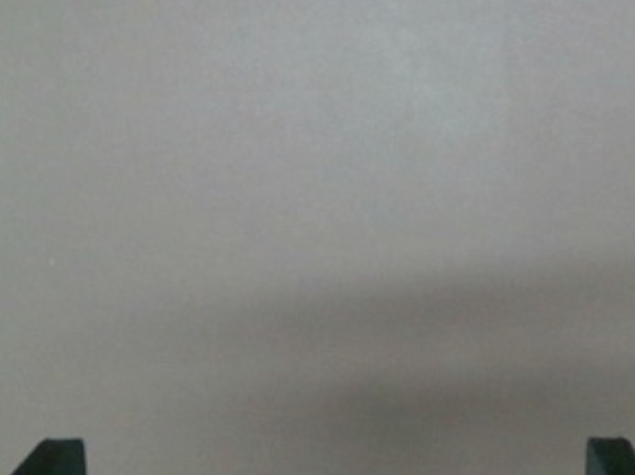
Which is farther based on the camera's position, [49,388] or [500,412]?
[49,388]

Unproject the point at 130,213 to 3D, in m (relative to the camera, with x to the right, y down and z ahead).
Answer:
(-0.103, -0.014, 0.483)

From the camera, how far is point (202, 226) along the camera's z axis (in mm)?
478

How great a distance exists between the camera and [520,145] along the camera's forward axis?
44.9 centimetres

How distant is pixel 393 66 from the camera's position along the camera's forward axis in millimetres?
453

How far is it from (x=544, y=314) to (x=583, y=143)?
9.5 centimetres

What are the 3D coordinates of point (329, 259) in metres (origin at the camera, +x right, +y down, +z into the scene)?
(0.007, 0.011, 0.470)

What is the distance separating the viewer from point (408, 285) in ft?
1.528

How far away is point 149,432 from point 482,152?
240 mm

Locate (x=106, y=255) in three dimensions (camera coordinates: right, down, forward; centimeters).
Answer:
(-11.6, 0.8, 48.7)

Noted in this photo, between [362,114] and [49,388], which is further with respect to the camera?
[49,388]

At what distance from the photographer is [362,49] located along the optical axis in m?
0.455

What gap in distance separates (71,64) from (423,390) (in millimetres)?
265

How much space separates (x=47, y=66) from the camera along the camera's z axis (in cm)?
48.0

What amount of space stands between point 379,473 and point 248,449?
2.89 inches

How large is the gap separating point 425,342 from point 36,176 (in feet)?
0.772

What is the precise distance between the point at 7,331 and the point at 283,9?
237mm

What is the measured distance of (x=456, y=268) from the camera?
46.1 cm

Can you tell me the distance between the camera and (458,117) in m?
0.451

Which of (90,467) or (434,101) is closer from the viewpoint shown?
(434,101)

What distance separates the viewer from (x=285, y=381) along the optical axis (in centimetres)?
48.1
